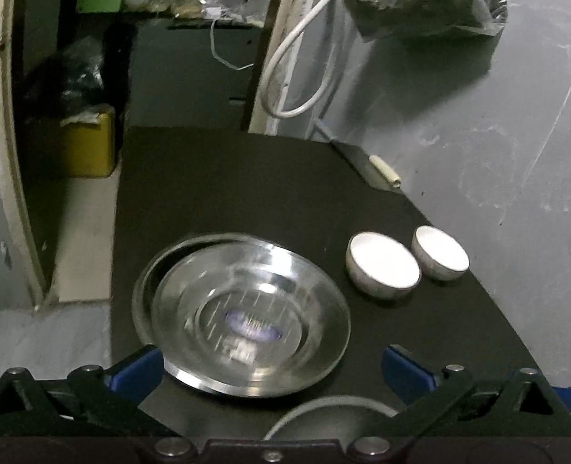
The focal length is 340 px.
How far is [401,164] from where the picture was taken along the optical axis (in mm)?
617

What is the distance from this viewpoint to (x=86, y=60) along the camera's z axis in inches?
53.66

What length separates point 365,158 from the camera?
0.678 meters

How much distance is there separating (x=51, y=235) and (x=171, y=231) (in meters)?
1.264

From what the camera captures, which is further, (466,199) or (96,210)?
(96,210)

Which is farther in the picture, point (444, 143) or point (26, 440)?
point (444, 143)

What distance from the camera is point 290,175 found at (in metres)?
0.533

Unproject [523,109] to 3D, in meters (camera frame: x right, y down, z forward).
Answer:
(0.336, -0.182, 0.373)

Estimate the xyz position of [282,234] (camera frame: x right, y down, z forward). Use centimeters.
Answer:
(-0.3, 0.3, 40.5)

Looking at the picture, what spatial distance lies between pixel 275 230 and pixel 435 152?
1.086 ft

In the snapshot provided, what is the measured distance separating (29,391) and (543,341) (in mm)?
514

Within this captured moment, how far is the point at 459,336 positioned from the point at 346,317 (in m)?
0.178

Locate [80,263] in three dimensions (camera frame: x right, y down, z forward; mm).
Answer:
(-823, 111, 1185)

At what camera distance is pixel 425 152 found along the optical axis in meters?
0.561

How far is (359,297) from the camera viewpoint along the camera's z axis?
1.161 feet

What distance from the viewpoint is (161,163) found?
0.466 m

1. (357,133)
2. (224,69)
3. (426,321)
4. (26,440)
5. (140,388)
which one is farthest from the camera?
(224,69)

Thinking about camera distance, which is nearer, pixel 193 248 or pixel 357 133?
pixel 193 248

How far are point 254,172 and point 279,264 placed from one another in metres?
0.233

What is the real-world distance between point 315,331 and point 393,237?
0.252 meters

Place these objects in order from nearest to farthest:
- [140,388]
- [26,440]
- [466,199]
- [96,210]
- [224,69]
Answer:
[26,440] → [140,388] → [466,199] → [224,69] → [96,210]

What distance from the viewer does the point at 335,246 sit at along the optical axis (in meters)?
0.415

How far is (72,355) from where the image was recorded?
0.890 meters
